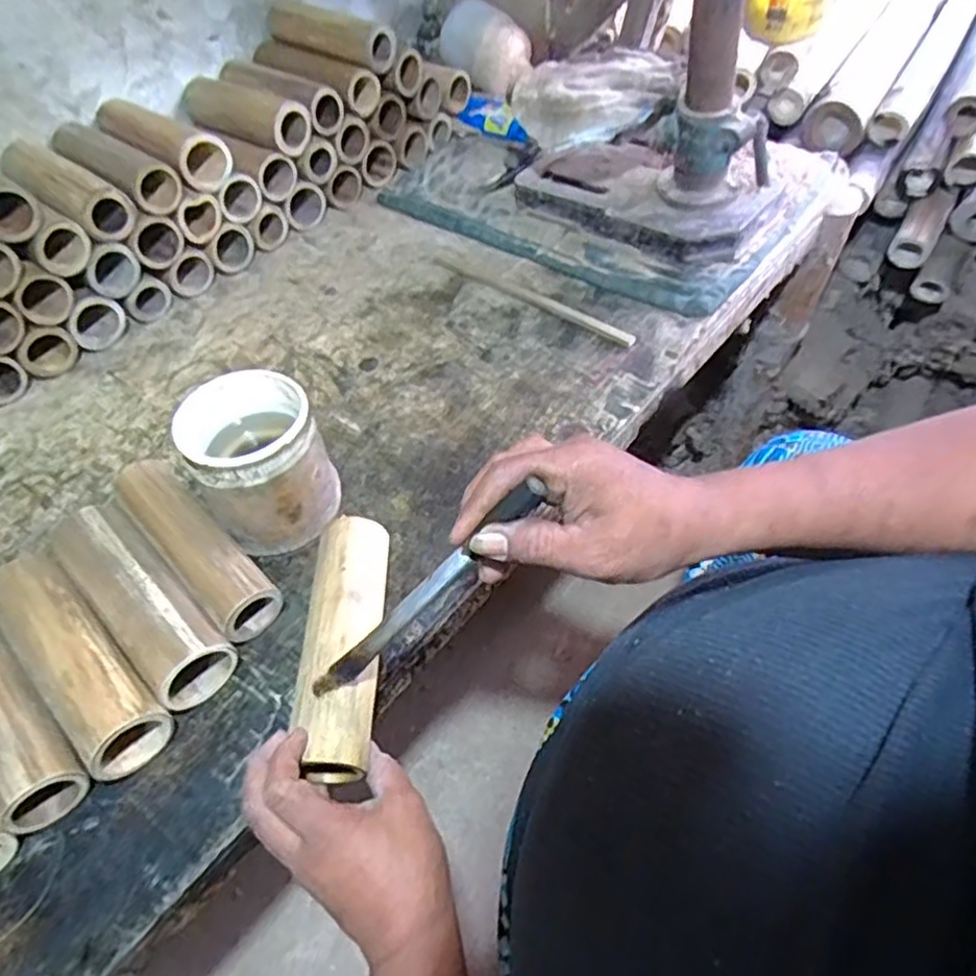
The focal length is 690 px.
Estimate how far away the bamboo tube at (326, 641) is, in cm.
47.9
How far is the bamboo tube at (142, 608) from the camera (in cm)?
51.4
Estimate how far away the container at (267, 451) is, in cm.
54.4
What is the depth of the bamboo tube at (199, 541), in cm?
55.0
